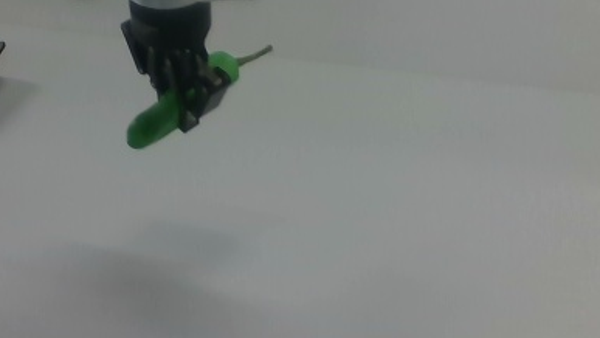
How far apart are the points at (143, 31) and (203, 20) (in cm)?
5.5
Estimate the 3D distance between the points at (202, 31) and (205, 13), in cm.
1.9
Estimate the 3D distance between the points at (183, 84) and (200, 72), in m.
0.042
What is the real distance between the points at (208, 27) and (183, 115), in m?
0.110
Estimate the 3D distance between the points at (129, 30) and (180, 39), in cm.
9.9
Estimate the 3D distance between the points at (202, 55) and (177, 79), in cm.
3.8
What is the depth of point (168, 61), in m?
0.875
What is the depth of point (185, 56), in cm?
86.3
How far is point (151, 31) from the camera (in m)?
0.838
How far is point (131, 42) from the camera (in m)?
0.933
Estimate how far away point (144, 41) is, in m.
0.851
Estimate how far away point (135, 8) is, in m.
0.830
